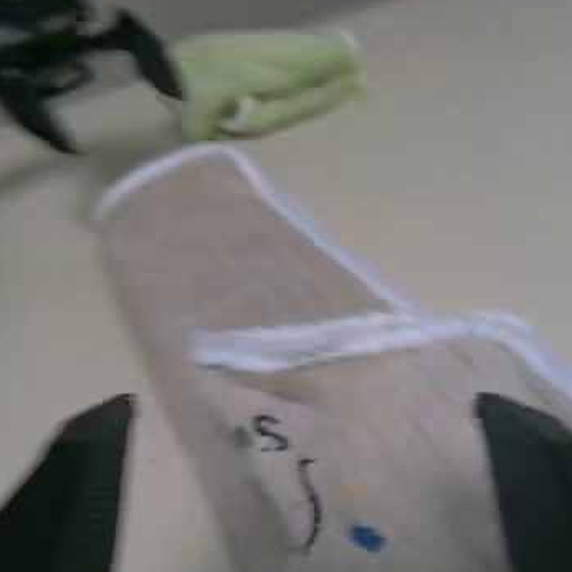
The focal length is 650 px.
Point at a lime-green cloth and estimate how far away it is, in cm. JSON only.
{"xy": [252, 81], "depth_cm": 48.3}
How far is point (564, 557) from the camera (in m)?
0.093
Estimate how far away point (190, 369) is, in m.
0.295
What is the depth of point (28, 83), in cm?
38.8
